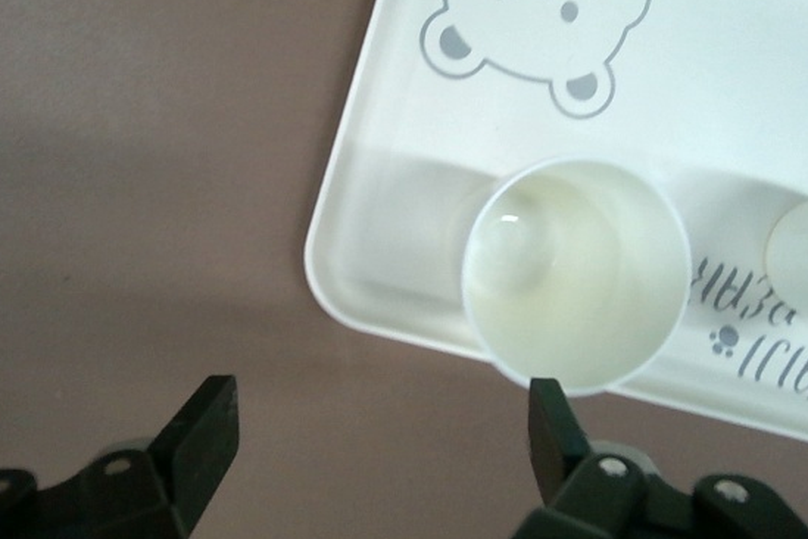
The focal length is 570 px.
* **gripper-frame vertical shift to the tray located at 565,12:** Up 0.138 m.
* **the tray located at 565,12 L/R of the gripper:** Right.
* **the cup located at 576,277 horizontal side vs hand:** Right.
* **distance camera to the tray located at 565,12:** 0.258 m.
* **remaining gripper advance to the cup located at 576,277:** 0.080 m.
